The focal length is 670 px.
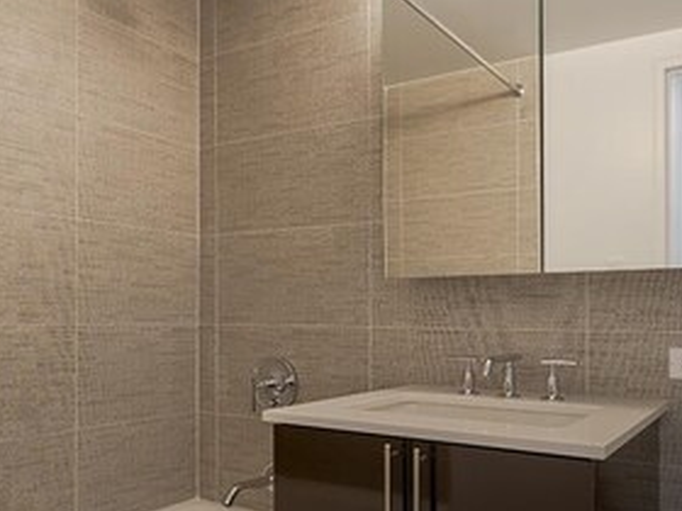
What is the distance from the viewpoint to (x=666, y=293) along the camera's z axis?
1.51 m

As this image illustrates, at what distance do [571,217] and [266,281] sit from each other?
103 cm

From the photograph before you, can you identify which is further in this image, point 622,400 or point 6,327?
point 6,327

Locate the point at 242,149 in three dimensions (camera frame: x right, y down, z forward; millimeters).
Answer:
(-315, -337, 2333)

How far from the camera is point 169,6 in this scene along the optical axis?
7.89 ft

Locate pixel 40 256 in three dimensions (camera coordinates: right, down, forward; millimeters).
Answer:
(-821, 18, 1958)

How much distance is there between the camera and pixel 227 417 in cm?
230

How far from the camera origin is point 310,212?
2.15 meters

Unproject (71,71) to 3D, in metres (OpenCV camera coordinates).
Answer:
(-0.76, -0.51, 2.10)

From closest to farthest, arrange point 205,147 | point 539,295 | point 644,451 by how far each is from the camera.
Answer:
1. point 644,451
2. point 539,295
3. point 205,147

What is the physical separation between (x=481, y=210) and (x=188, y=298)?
110 centimetres

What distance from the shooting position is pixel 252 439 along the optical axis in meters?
2.24

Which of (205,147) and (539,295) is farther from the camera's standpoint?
(205,147)

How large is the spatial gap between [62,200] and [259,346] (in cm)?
72

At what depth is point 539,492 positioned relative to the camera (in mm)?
1108

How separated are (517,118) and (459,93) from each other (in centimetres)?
20

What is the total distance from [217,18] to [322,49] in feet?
1.59

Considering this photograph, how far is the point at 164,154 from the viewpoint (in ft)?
7.70

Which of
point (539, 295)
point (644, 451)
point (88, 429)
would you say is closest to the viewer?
point (644, 451)

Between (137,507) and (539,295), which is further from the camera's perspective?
(137,507)

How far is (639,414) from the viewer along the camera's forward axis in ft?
4.30

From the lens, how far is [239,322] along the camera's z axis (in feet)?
7.51

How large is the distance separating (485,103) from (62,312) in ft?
4.37
